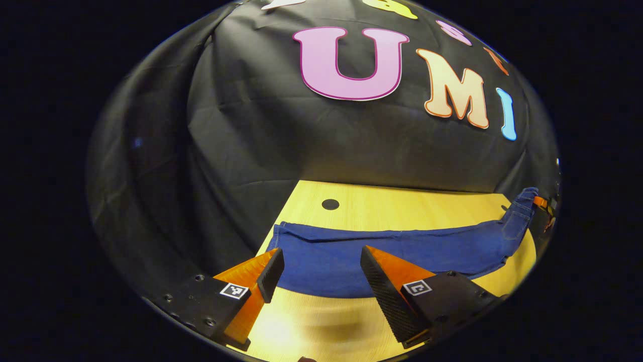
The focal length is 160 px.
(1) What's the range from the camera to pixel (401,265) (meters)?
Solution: 0.09 meters.
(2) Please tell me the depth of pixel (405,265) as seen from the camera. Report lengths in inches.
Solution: 4 inches.
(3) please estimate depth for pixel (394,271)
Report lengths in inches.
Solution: 3 inches.
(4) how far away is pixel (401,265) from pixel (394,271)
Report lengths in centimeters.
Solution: 1 centimeter.
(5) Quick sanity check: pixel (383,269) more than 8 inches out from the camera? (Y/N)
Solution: N.
